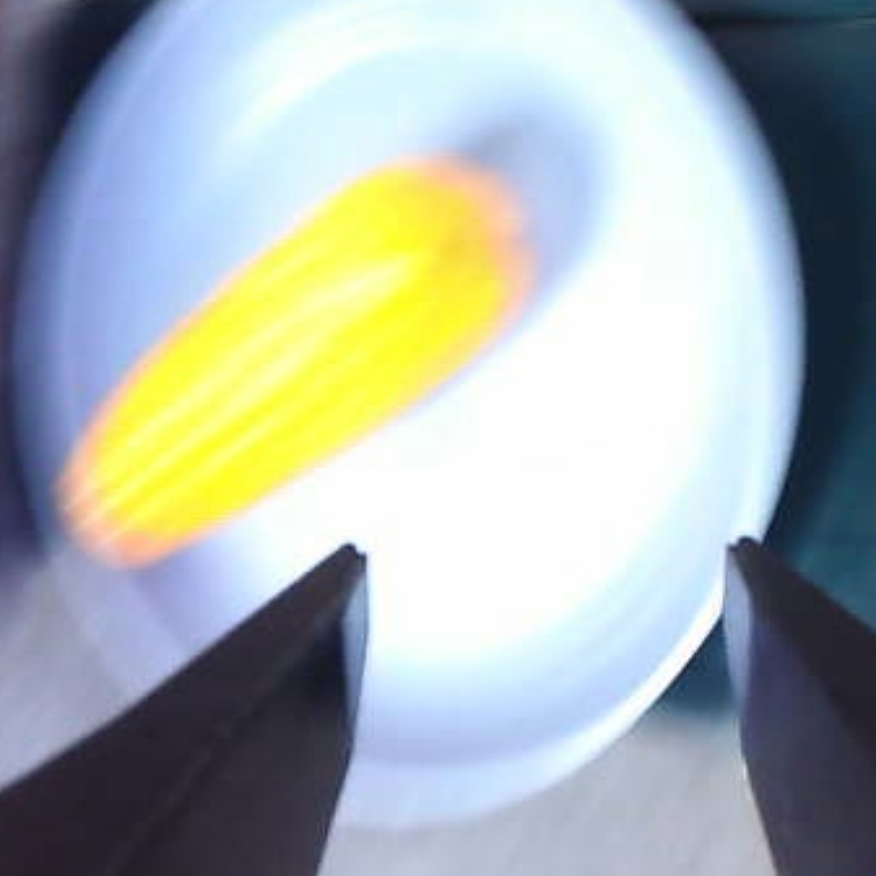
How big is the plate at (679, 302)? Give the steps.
Physical size: about 19.0 cm
Edges: (154, 601), (709, 53)
Apparent size = sqrt((709 - 154)^2 + (601 - 53)^2) = 780 px
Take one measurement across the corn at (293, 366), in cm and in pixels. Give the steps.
Physical size: about 4.4 cm
Edges: (227, 284), (354, 442)
Apparent size = sqrt((354 - 227)^2 + (442 - 284)^2) = 203 px
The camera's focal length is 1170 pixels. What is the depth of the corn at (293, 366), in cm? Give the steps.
Depth = focal length * physical size / apparent size = 1170 * 4.4 / 203 = 25.4 cm
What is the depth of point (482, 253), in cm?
23.2
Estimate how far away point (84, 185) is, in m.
0.302
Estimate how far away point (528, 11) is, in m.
0.253
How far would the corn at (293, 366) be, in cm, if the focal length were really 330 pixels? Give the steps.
Depth = focal length * physical size / apparent size = 330 * 4.4 / 203 = 7.2 cm
